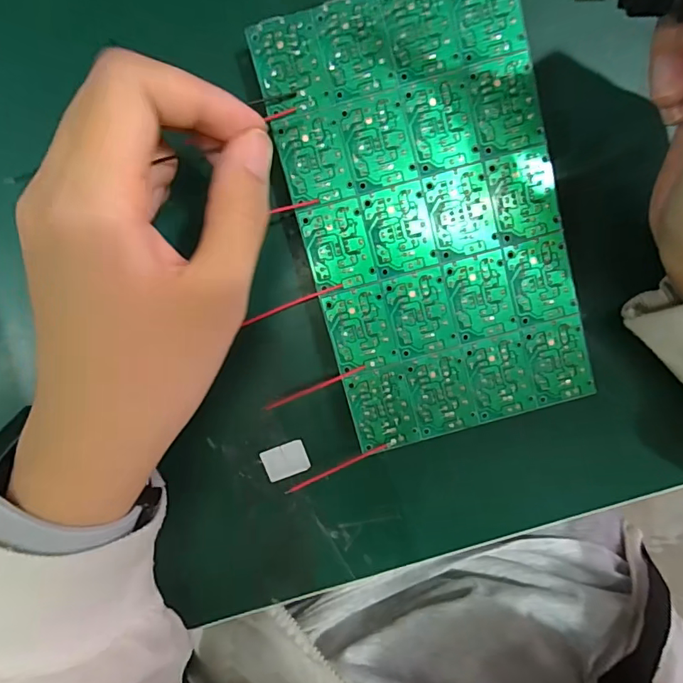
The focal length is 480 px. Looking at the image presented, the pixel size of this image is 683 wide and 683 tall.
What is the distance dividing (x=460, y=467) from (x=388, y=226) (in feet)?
0.382

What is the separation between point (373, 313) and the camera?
0.645 feet

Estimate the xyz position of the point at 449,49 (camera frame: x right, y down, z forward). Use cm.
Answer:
(4.1, -11.1, 18.2)

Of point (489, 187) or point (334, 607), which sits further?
point (334, 607)

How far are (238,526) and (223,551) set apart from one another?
0.014 metres

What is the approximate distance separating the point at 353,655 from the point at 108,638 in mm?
166

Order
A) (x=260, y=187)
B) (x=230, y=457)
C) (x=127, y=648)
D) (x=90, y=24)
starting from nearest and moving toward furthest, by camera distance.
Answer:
(x=260, y=187), (x=127, y=648), (x=230, y=457), (x=90, y=24)

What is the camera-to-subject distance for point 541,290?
197 millimetres

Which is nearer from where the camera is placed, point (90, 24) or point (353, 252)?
point (353, 252)

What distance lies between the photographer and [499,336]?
19.9 centimetres

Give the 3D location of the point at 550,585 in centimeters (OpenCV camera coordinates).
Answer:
(13.5, 15.8, 30.7)

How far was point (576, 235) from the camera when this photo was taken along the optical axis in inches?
8.46

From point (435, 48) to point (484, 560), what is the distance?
305 millimetres

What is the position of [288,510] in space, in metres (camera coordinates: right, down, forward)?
(-0.025, 0.079, 0.223)

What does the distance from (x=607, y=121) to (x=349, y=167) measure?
0.111 m

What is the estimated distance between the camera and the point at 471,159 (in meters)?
0.189

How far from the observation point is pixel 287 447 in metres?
0.217

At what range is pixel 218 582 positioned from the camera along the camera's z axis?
0.224m

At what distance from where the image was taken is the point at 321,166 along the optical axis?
0.617ft

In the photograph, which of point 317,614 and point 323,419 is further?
point 317,614

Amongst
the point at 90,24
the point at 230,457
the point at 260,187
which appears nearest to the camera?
the point at 260,187

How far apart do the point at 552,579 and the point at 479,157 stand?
0.896 feet

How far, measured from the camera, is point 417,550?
0.225 meters
